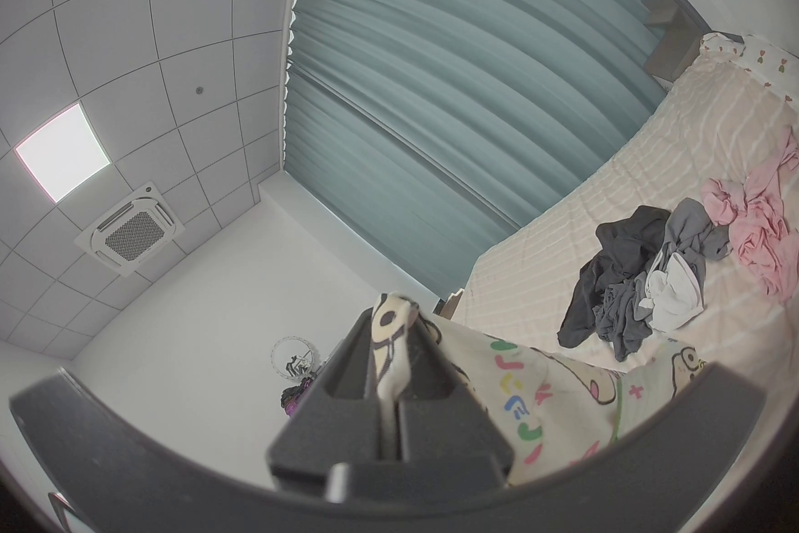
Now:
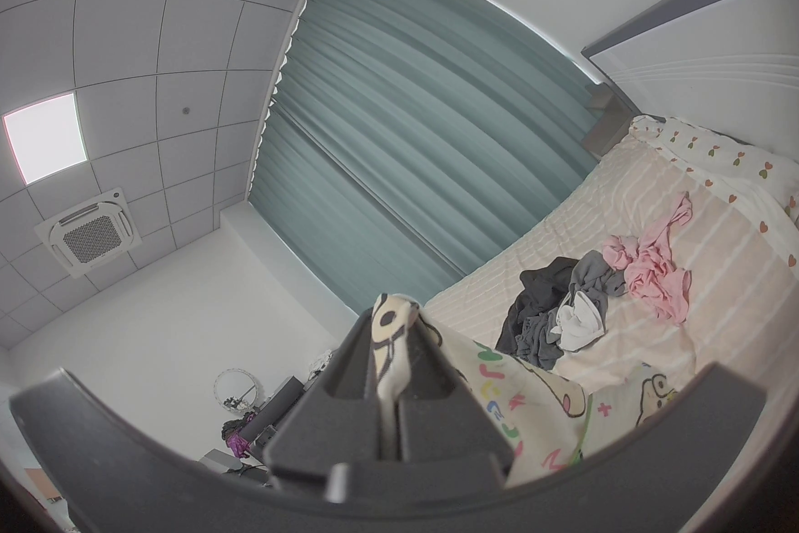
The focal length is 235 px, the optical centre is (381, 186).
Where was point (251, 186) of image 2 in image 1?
[285, 154]
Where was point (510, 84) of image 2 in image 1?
[556, 0]
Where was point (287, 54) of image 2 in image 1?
[294, 9]
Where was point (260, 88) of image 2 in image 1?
[273, 52]
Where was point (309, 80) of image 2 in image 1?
[323, 31]
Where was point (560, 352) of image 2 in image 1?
[648, 332]
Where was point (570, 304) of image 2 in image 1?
[663, 269]
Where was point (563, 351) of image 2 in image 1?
[653, 331]
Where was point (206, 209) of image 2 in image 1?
[244, 185]
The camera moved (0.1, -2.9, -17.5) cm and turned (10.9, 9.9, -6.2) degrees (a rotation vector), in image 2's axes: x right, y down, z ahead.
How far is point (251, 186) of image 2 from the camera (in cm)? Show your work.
Same point in image 1: (285, 154)
Lens distortion: too large to triangulate
Estimated depth ≈ 308.0 cm
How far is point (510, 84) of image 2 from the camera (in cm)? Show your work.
Same point in image 1: (556, 0)
Lens distortion: too large to triangulate
Estimated depth ≈ 129.8 cm
